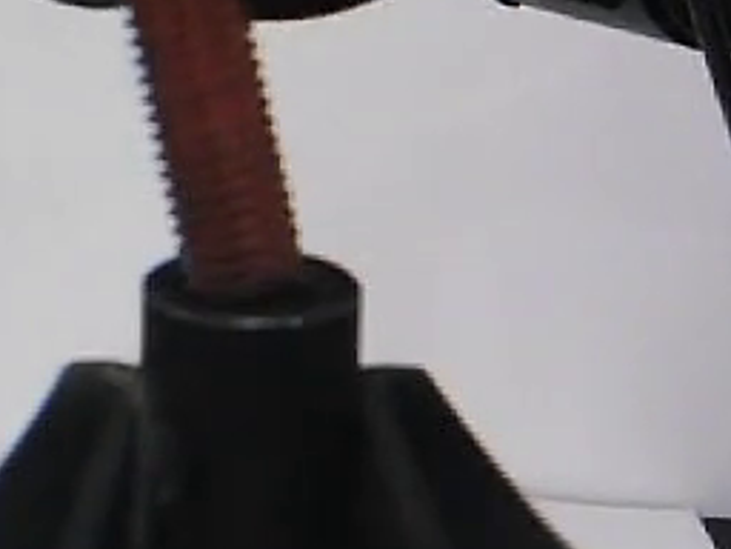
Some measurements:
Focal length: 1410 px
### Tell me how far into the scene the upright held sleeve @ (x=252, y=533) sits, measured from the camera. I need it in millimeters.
106

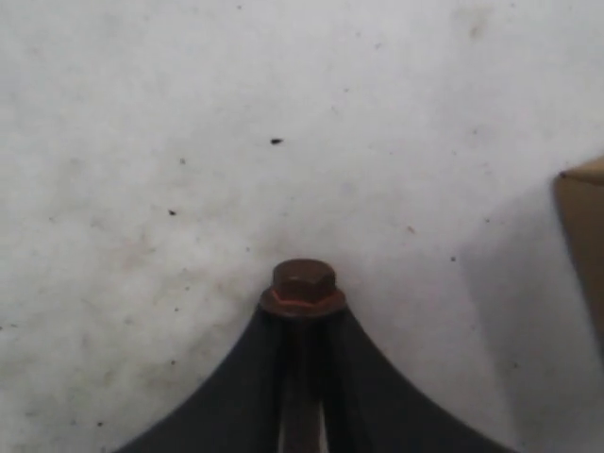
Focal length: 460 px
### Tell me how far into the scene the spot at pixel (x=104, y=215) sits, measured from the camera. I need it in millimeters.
109

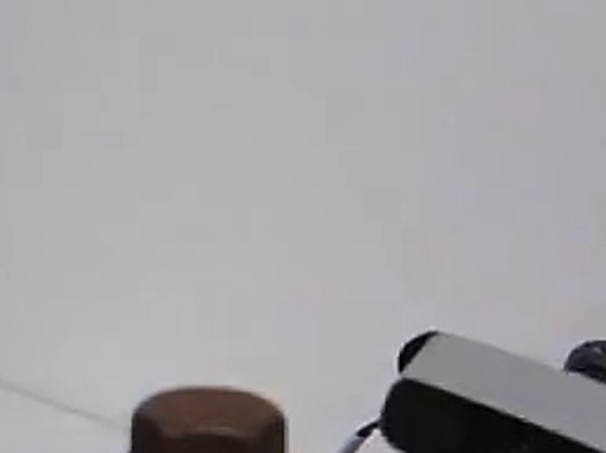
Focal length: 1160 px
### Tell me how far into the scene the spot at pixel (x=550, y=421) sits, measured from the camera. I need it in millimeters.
240

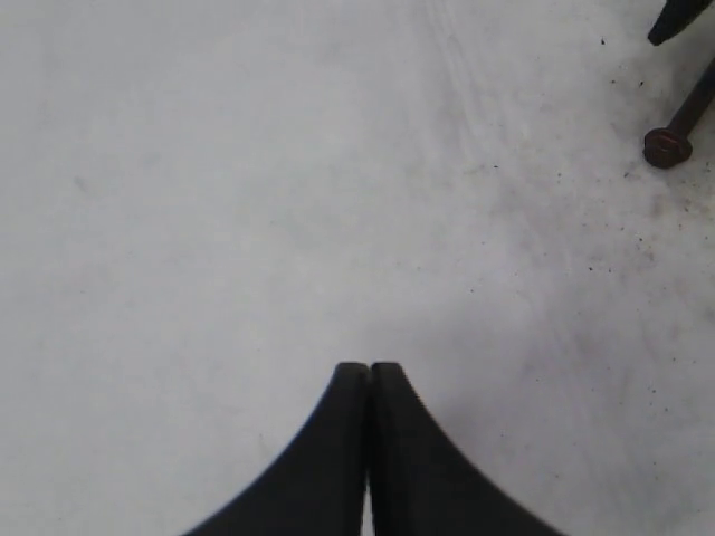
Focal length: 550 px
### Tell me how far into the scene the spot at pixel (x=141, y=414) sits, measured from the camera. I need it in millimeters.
259

